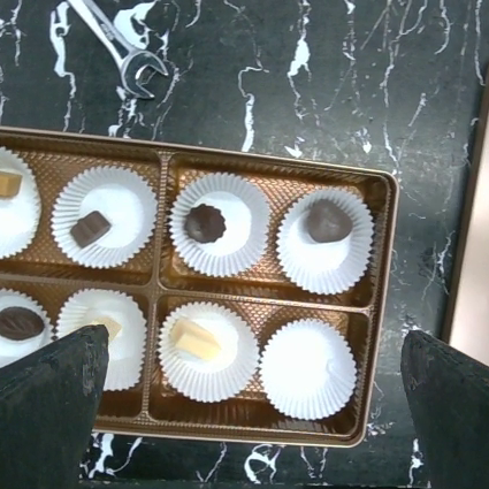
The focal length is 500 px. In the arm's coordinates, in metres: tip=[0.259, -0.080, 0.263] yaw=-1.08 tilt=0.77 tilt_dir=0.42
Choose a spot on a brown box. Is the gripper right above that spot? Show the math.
Brown box: at (142, 411)
Where the gripper would land: (233, 273)
Error right in the image ≈ -0.065 m
Error up in the image ≈ -0.097 m
Image right, in the arm's axes = (cos(yaw), sin(yaw)) = (cos(-1.08), sin(-1.08)) = (0.471, -0.882)
Image up, in the arm's axes = (-sin(yaw), cos(yaw)) = (0.882, 0.471)
Move = error right × image right + error up × image up = -0.065 × (0.471, -0.882) + (-0.097) × (0.882, 0.471) = (-0.116, 0.012) m
Target = tip + move = (0.259, -0.080) + (-0.116, 0.012) = (0.143, -0.068) m
Length of the move = √((-0.116)² + 0.012²) = 0.117 m
Lined up (within 0.02 m)? 0.117 ≥ 0.02, so no
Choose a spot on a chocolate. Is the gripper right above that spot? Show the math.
Chocolate: at (16, 322)
Where the gripper would land: (233, 273)
Error right in the image ≈ -0.162 m
Error up in the image ≈ -0.038 m
Image right, in the arm's axes = (cos(yaw), sin(yaw)) = (cos(-1.08), sin(-1.08)) = (0.471, -0.882)
Image up, in the arm's axes = (-sin(yaw), cos(yaw)) = (0.882, 0.471)
Move = error right × image right + error up × image up = -0.162 × (0.471, -0.882) + (-0.038) × (0.882, 0.471) = (-0.110, 0.125) m
Target = tip + move = (0.259, -0.080) + (-0.110, 0.125) = (0.149, 0.045) m
Length of the move = √((-0.110)² + 0.125²) = 0.167 m
Lined up (within 0.02 m)? 0.167 ≥ 0.02, so no
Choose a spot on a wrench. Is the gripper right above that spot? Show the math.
Wrench: at (131, 58)
Where the gripper would land: (233, 273)
Error right in the image ≈ -0.075 m
Error up in the image ≈ 0.158 m
Image right, in the arm's axes = (cos(yaw), sin(yaw)) = (cos(-1.08), sin(-1.08)) = (0.471, -0.882)
Image up, in the arm's axes = (-sin(yaw), cos(yaw)) = (0.882, 0.471)
Move = error right × image right + error up × image up = -0.075 × (0.471, -0.882) + 0.158 × (0.882, 0.471) = (0.104, 0.141) m
Target = tip + move = (0.259, -0.080) + (0.104, 0.141) = (0.363, 0.061) m
Length of the move = √(0.104² + 0.141²) = 0.175 m
Lined up (within 0.02 m)? 0.175 ≥ 0.02, so no
